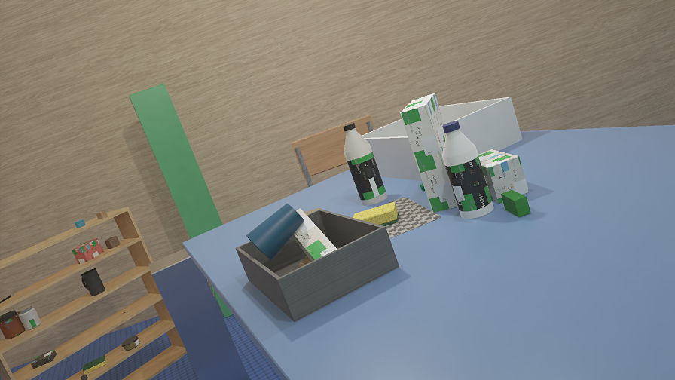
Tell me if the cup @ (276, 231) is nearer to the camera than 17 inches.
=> Nope
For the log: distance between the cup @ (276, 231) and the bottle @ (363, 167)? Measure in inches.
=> Around 15.7 inches, point to point.
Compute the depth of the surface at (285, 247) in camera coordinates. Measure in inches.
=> About 45.5 inches.
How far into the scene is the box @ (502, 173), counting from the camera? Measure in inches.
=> Around 41.2 inches.
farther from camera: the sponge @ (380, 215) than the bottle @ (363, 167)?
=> Nope
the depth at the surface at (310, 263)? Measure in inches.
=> About 34.0 inches from the camera.
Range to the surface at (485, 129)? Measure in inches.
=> Close to 56.2 inches.
